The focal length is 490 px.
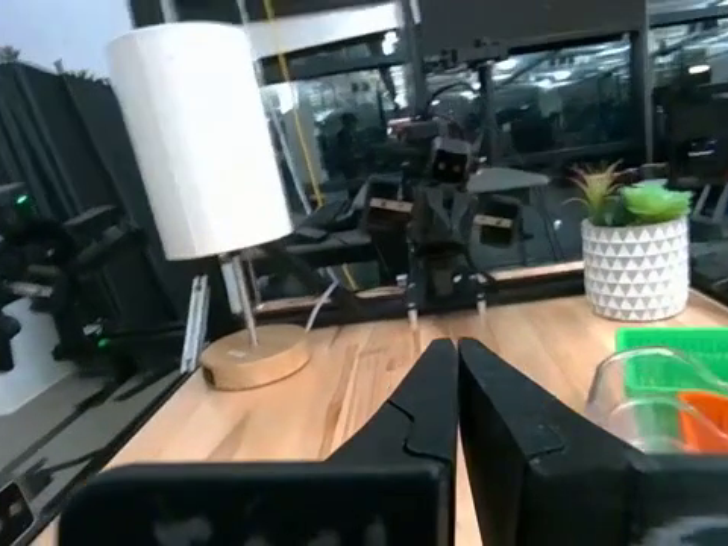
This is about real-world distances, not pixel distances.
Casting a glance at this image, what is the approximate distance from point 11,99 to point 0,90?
0.057m

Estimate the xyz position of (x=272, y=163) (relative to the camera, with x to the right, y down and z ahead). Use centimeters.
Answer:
(-11.4, -13.9, 63.6)

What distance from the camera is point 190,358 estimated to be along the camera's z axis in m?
0.745

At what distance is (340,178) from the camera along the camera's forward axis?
3.883m

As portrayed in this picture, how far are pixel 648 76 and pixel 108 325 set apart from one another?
387.2 centimetres

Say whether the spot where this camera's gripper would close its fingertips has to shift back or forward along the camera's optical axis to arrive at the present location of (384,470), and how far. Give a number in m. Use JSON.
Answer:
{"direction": "back", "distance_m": 0.073}

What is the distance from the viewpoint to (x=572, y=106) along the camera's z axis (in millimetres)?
3616

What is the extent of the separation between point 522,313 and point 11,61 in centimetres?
325.6

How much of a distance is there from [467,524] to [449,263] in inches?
18.53

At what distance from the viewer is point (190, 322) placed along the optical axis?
78.0 centimetres

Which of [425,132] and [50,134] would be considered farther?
[50,134]

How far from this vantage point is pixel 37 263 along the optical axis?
30.23 inches

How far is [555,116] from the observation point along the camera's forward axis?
3.656 m

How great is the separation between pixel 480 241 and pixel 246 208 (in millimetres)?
291

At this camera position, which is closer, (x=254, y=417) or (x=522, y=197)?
(x=254, y=417)

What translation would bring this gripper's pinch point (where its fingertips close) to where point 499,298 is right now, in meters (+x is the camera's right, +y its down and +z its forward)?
(0.201, 0.022, 0.679)

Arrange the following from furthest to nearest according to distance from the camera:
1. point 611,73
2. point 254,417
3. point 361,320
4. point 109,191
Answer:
point 611,73, point 109,191, point 361,320, point 254,417

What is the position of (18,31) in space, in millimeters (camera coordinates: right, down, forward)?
(-1998, -1409, 3051)

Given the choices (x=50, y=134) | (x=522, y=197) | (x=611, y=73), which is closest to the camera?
(x=522, y=197)

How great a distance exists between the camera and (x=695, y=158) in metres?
2.176

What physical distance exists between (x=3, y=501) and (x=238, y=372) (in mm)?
264

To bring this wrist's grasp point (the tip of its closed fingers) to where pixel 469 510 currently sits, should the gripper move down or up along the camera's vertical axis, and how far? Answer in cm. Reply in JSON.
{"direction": "down", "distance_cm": 15.9}

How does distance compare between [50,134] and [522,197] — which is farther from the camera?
[50,134]

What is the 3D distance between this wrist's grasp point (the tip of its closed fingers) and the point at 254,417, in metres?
0.497

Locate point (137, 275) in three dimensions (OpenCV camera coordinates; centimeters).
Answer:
(-133.8, 1.3, 306.3)

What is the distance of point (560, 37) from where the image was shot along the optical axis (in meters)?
3.327

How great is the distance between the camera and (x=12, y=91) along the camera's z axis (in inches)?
108.45
